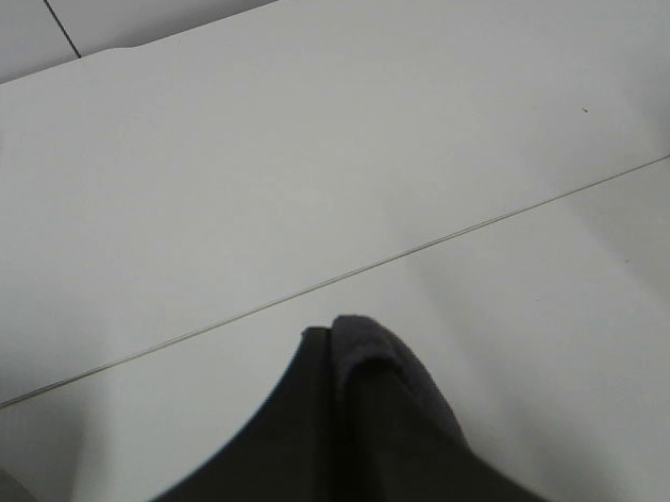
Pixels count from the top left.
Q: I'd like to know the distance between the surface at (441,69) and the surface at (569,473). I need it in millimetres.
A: 490 millimetres
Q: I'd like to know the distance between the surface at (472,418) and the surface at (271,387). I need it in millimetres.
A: 161 millimetres
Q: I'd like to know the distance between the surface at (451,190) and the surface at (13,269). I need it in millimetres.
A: 481 millimetres
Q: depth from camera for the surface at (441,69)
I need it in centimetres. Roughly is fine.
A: 67 centimetres
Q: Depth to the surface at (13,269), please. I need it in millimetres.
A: 581 millimetres
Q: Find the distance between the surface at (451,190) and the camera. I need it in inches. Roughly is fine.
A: 21 inches
